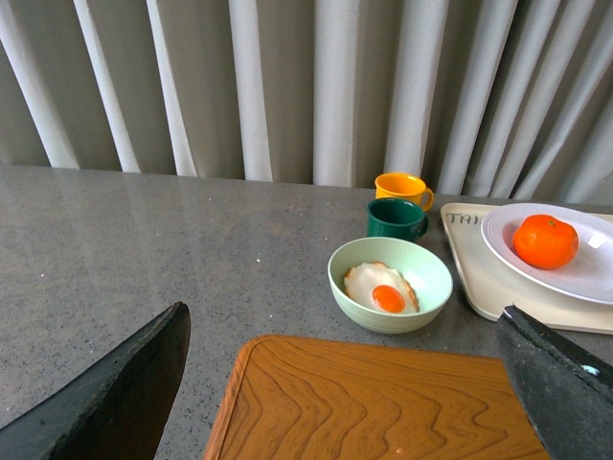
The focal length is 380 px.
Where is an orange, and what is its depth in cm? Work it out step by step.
Location: (546, 241)
Opposite edges: (534, 265), (556, 219)
Size in pixels = sqrt((556 - 534)**2 + (265 - 219)**2) = 51 px
Actual size ~ 6.4 cm
Depth = focal length * actual size / size in pixels = 380 * 6.4 / 51 = 47.7 cm
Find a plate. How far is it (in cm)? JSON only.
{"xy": [584, 278], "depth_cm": 48.5}
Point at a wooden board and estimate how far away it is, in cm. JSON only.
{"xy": [305, 398], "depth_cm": 32.6}
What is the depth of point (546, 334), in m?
0.08
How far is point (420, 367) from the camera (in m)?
0.36
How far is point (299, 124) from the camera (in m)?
0.69
